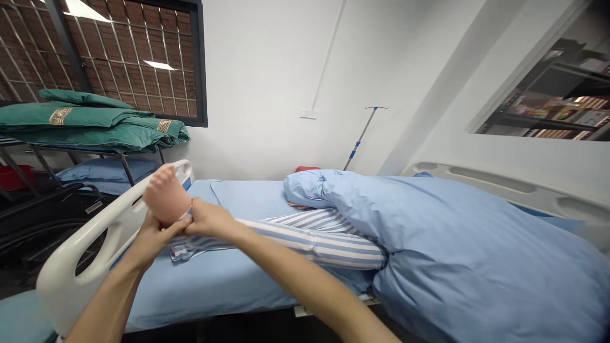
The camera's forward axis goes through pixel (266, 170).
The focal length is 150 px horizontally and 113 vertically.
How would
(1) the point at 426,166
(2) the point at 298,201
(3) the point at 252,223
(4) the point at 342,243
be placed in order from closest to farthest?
1. (3) the point at 252,223
2. (4) the point at 342,243
3. (2) the point at 298,201
4. (1) the point at 426,166

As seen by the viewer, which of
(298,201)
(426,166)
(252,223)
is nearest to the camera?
(252,223)

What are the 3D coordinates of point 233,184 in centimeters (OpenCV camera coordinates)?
(-24.9, 13.8, 111.0)

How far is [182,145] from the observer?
1.511 metres

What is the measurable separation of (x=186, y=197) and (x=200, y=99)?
1406 millimetres

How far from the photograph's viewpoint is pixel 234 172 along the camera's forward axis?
1734mm

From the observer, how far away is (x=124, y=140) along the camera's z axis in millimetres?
880

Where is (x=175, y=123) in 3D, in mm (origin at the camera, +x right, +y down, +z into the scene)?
(-735, -501, 1180)

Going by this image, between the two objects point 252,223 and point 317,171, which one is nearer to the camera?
point 252,223

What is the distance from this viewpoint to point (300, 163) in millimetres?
1647

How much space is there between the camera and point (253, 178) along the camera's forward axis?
1.788m

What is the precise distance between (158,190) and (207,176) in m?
1.624

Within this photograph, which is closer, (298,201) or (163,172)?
(163,172)

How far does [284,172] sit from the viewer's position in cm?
171.4

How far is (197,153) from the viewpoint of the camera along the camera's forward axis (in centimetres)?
160.2

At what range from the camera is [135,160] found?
1.447 meters

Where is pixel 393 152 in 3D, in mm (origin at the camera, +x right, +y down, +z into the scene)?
(1247, -245, 1451)

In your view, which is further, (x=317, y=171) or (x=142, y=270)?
(x=317, y=171)

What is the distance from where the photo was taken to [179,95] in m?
1.940

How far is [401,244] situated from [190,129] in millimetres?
1761

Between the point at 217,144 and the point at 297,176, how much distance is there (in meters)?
1.042

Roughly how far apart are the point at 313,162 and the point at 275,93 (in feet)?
3.183

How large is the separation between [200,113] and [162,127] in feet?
1.302
